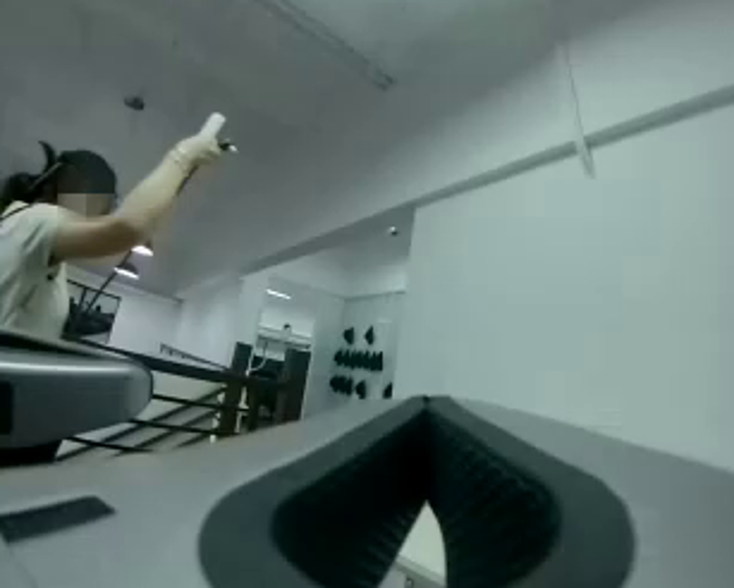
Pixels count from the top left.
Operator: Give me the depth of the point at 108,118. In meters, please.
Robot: 3.753
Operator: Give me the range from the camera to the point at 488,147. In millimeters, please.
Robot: 1585
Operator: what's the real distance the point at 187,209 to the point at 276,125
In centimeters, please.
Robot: 294.9
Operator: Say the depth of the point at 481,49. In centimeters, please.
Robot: 180.6
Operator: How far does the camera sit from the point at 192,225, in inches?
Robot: 241.2
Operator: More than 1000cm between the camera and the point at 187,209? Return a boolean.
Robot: False
